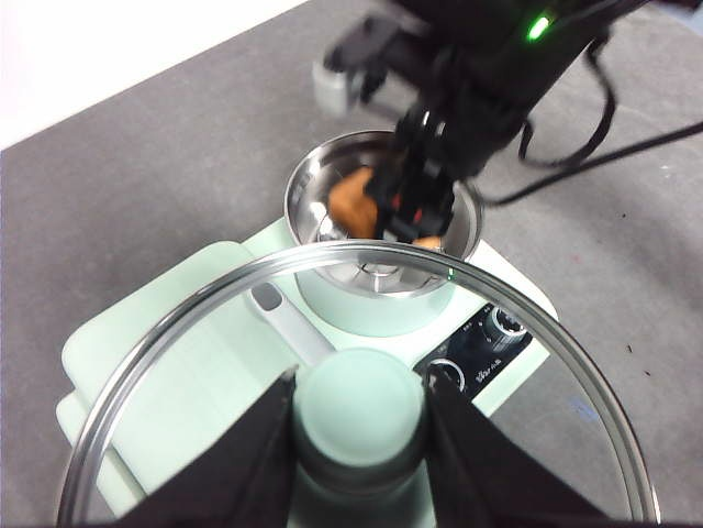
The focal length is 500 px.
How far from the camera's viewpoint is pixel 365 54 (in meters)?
0.285

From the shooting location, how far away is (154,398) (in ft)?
1.191

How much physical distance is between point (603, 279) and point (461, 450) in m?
0.508

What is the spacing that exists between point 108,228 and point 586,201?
535mm

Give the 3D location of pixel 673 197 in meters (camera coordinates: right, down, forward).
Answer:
(0.370, -0.079, 0.590)

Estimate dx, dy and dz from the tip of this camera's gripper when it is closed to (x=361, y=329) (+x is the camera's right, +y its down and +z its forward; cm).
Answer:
(0.1, 2.4, 28.8)

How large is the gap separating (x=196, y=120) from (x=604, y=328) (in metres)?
0.522

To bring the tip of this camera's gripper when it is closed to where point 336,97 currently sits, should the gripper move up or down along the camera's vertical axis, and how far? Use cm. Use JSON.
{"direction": "up", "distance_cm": 12.9}

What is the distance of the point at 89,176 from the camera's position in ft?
1.866

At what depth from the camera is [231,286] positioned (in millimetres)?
165

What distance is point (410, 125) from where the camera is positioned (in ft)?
1.092

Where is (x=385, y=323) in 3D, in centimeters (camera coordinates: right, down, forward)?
(2.0, 4.7, 39.7)

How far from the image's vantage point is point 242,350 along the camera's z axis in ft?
1.255

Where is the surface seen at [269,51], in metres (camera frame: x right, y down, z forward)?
(-0.124, -0.293, 0.688)

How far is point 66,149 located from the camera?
58.7 centimetres

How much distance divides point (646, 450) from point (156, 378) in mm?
421

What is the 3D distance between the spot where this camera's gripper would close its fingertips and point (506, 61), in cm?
20.6

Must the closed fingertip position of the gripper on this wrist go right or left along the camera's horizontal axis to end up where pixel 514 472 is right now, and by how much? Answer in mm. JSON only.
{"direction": "right", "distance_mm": 23}

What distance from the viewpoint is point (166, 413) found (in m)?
0.358

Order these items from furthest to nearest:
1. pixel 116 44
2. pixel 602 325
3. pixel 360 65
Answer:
pixel 116 44
pixel 602 325
pixel 360 65

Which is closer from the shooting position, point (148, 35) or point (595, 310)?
point (595, 310)

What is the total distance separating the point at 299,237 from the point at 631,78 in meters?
0.573

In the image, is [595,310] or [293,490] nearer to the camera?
[293,490]

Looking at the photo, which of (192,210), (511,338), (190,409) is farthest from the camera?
(192,210)

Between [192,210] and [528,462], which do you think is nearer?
[528,462]

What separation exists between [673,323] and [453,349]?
257mm

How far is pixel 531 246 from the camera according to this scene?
0.549m
